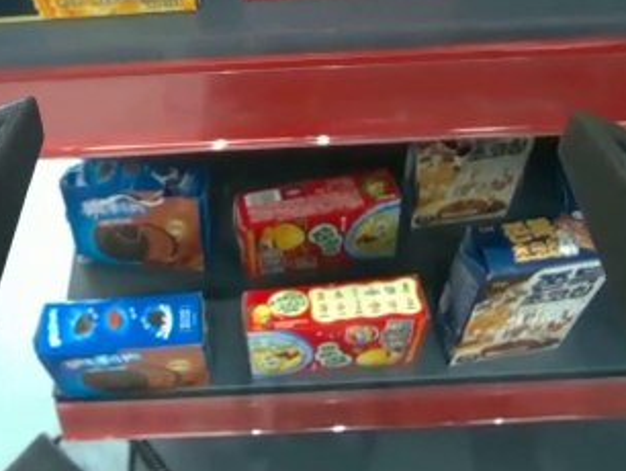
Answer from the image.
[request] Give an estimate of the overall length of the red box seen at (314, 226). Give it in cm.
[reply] 14.0 centimetres
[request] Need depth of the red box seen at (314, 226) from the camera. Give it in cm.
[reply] 57.7 centimetres
